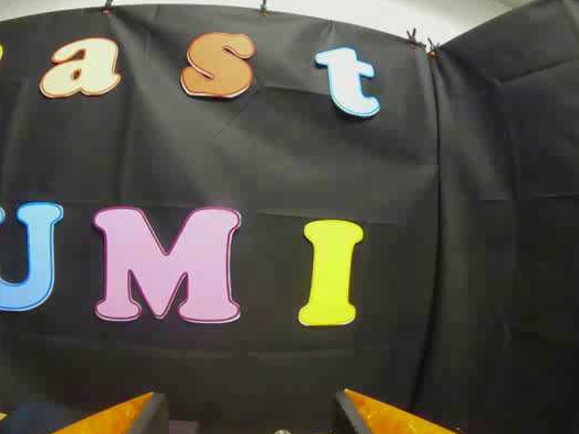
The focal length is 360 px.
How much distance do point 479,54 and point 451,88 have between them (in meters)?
0.18

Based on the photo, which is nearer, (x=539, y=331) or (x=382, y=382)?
(x=539, y=331)

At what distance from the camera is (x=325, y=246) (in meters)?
0.91

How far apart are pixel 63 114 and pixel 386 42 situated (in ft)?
3.37

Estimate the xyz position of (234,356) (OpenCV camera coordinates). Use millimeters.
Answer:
(-130, 391, 813)

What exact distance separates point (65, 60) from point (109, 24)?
18.4cm

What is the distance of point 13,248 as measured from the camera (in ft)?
2.32

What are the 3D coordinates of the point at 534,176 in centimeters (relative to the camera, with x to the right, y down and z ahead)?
(64.8, -13.9, 78.5)

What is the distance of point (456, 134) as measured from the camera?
1.02 m

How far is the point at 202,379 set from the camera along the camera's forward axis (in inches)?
30.86

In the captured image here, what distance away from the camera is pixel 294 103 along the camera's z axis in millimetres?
939

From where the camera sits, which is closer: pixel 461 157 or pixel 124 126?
pixel 124 126

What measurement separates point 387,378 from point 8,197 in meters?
1.19

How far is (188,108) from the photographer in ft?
2.82

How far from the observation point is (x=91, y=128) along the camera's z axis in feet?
2.60

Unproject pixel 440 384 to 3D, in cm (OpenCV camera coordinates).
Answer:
(46.8, 55.3, 90.2)

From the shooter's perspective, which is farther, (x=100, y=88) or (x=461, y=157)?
(x=461, y=157)

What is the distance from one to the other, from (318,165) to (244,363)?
0.61 metres

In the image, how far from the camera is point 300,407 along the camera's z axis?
83.6cm

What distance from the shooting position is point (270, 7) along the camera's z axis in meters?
0.97

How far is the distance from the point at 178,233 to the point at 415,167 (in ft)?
2.31
